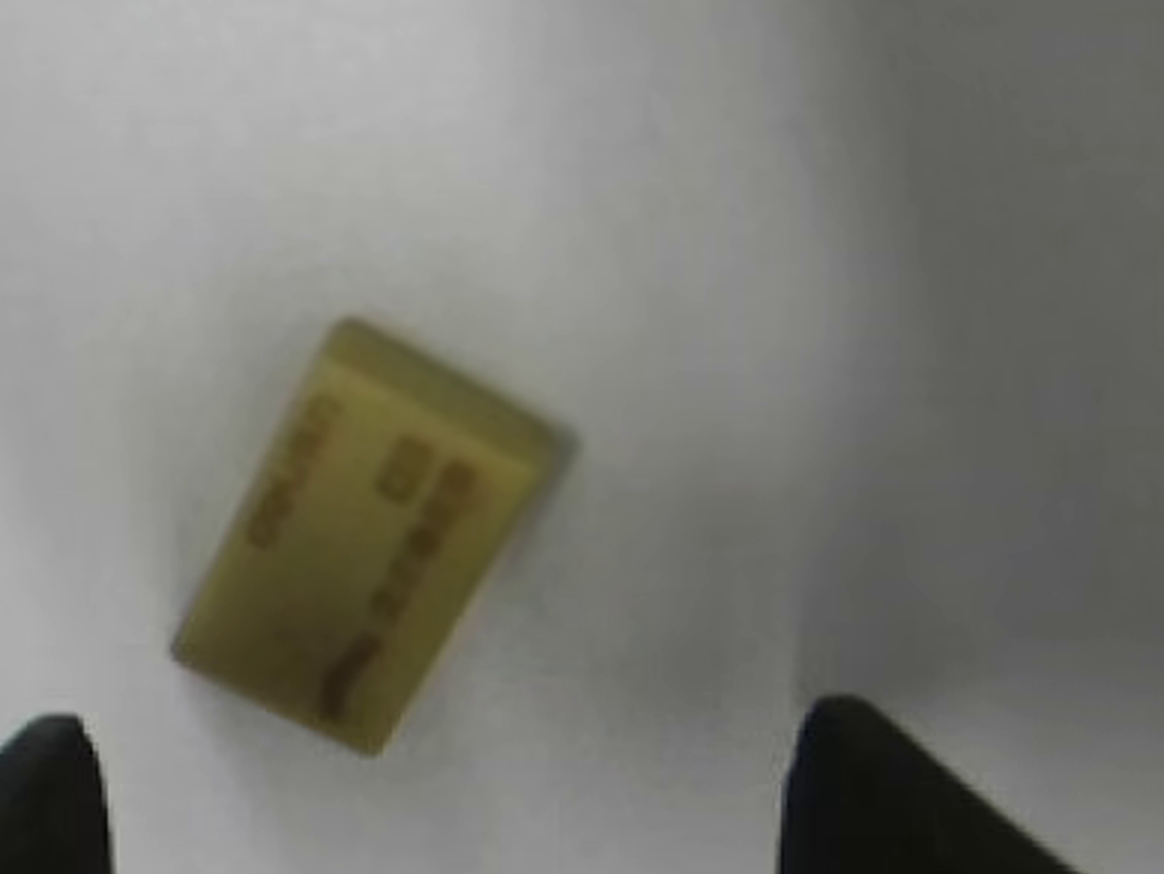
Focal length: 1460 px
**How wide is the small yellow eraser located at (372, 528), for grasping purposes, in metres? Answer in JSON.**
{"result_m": 0.020}

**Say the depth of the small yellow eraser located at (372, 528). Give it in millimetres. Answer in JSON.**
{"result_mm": 118}

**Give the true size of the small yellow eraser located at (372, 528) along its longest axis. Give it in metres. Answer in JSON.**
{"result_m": 0.033}

